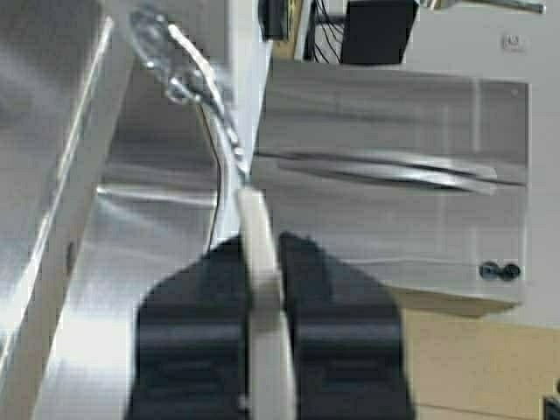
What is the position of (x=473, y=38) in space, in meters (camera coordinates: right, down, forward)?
(0.822, -0.814, 2.490)

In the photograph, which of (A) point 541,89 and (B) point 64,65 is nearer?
(B) point 64,65

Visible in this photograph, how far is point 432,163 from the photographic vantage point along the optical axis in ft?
6.081

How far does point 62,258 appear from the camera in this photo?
0.319 metres

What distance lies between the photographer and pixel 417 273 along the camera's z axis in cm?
176.9

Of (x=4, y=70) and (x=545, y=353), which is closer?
(x=4, y=70)

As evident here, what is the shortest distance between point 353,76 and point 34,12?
5.819ft

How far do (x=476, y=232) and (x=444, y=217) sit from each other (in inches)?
4.14

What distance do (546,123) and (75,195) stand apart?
235.6 centimetres

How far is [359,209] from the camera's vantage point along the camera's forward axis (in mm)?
1832

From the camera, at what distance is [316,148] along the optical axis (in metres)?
1.894

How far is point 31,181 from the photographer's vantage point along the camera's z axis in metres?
0.315

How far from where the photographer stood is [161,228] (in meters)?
0.682

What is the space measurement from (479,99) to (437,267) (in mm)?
590

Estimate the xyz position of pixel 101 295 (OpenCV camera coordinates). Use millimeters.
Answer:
(-207, 78, 669)

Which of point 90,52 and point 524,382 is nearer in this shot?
point 90,52

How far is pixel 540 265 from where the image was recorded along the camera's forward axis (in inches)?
84.29

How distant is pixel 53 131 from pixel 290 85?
1726 millimetres

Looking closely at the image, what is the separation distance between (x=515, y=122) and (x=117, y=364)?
1625 mm

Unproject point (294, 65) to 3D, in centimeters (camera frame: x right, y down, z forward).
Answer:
(4.3, -56.1, 200.5)

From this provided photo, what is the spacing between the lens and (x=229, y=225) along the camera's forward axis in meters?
0.704
